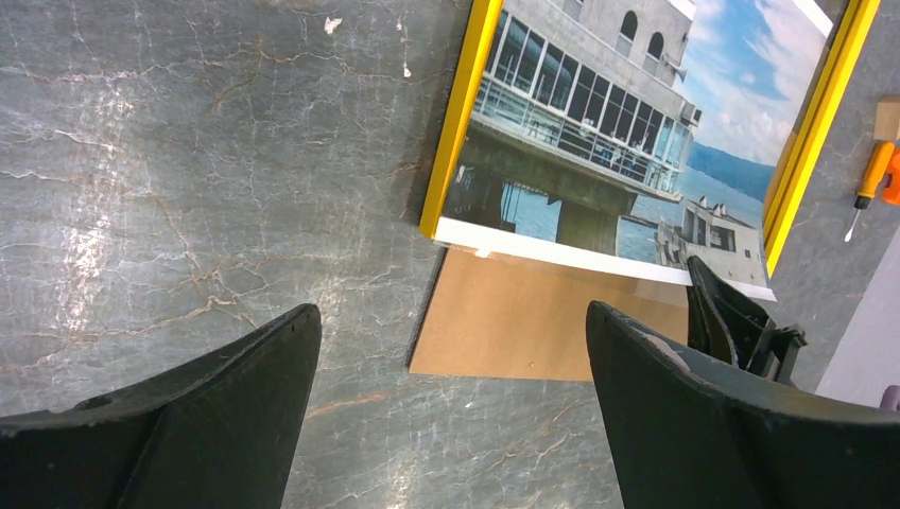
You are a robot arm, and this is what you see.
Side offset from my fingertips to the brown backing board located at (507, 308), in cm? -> right: 4.2
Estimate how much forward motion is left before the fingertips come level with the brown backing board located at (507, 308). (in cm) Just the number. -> 11.7
